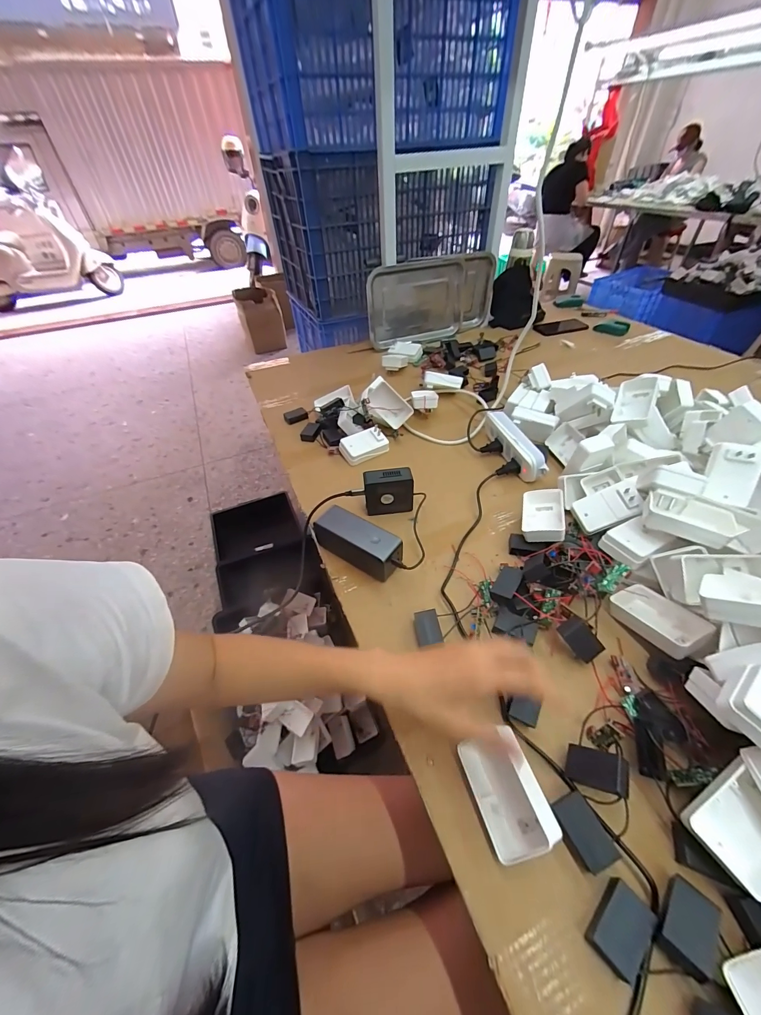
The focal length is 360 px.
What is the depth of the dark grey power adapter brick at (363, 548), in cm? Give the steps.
Opposite edges: (318, 517), (397, 565)
True span ≈ 13.7 cm
Span in the image = √((397 - 318)² + (565 - 517)²) = 92 px
Depth = focal length · true span / span in the image = 360 · 13.7 / 92 = 53.6 cm
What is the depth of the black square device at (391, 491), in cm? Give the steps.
Opposite edges: (363, 491), (413, 491)
True span ≈ 8.2 cm
Span in the image = 413 - 363 = 50 px
Depth = focal length · true span / span in the image = 360 · 8.2 / 50 = 59.0 cm
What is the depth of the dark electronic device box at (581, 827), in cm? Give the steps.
Opposite edges: (559, 797), (605, 870)
True span ≈ 7.5 cm
Span in the image = √((605 - 559)² + (870 - 797)²) = 86 px
Depth = focal length · true span / span in the image = 360 · 7.5 / 86 = 31.4 cm
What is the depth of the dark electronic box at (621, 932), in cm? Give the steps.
Opposite edges: (612, 878), (631, 987)
True span ≈ 8.5 cm
Span in the image = √((631 - 612)² + (987 - 878)²) = 111 px
Depth = focal length · true span / span in the image = 360 · 8.5 / 111 = 27.6 cm
